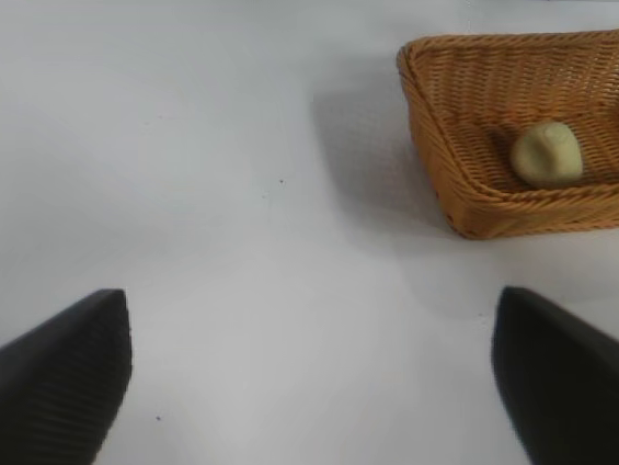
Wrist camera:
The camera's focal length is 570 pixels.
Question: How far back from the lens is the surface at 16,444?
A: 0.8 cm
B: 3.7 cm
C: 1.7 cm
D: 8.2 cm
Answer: D

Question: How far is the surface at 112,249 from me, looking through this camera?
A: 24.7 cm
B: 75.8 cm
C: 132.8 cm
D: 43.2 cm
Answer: D

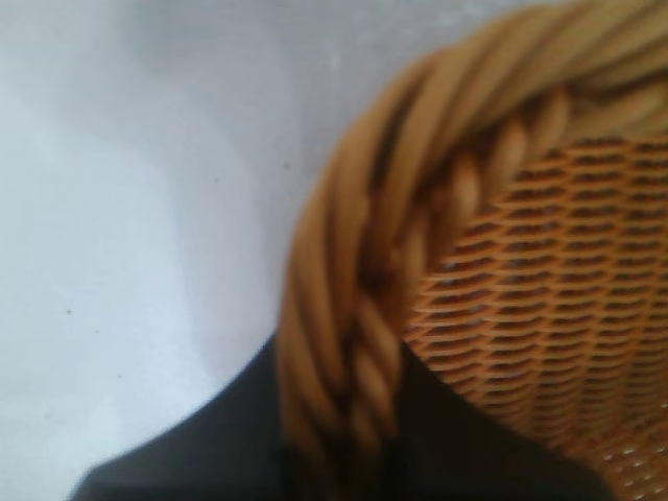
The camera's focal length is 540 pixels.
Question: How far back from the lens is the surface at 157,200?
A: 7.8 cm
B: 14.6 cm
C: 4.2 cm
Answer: B

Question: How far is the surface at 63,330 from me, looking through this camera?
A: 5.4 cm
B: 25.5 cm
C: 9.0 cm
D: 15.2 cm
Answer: D

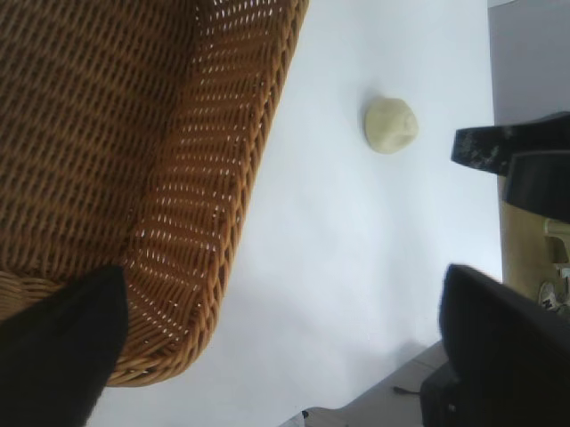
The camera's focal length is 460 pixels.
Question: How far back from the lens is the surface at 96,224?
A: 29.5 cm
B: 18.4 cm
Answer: A

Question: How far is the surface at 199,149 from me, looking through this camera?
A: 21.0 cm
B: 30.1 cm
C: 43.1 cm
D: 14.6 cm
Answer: B

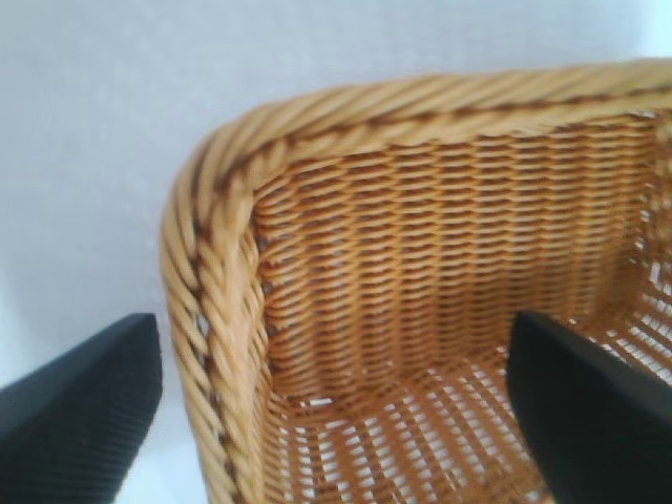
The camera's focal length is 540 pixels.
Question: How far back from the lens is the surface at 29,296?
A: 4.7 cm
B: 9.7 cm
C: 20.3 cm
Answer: C

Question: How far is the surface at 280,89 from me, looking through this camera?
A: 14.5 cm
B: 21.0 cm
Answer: B

